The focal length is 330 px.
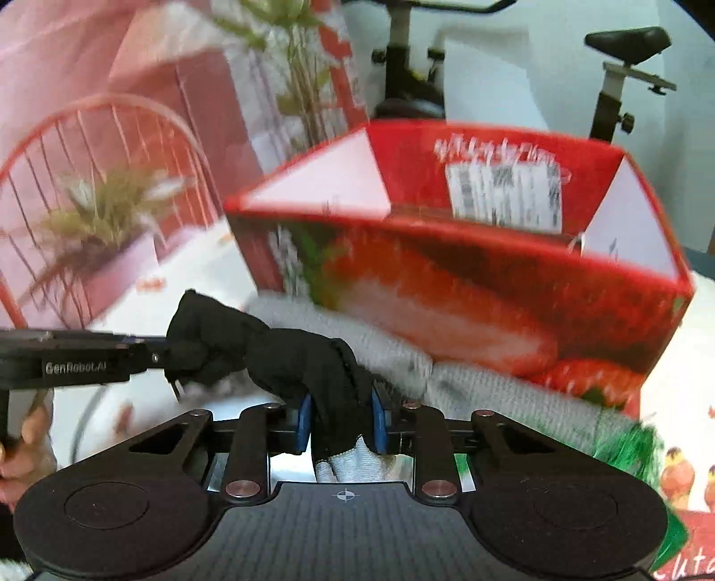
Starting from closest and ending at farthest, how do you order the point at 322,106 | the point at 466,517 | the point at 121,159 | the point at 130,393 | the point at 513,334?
the point at 466,517, the point at 513,334, the point at 130,393, the point at 121,159, the point at 322,106

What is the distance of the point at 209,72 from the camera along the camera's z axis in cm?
44.2

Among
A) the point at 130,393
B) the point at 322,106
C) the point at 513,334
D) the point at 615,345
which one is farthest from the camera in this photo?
the point at 322,106

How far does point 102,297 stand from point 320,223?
17.09 inches

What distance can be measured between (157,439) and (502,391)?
0.560ft

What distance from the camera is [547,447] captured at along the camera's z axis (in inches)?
2.59

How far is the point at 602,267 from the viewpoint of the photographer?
0.352ft

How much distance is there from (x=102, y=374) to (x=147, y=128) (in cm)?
45.6

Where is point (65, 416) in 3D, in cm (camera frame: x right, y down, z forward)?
(-33.1, 12.3, 28.6)

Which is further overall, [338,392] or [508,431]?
[338,392]

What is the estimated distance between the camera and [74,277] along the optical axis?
0.380m

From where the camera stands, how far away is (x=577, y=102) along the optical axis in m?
0.684

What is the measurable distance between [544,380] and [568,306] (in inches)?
2.26

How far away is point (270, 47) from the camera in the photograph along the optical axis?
0.511 meters

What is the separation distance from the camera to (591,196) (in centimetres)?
25.3

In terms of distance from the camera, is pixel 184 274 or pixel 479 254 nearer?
pixel 479 254

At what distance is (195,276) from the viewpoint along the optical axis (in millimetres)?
438

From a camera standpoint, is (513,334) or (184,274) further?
(184,274)

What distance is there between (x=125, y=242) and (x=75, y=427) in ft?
0.971

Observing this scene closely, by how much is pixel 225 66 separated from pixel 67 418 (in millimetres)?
613

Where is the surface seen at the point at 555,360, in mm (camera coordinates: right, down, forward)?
(116, 26, 154)

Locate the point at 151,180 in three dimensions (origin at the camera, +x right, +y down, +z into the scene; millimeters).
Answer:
(-304, -213, 443)

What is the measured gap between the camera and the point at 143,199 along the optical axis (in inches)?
17.39
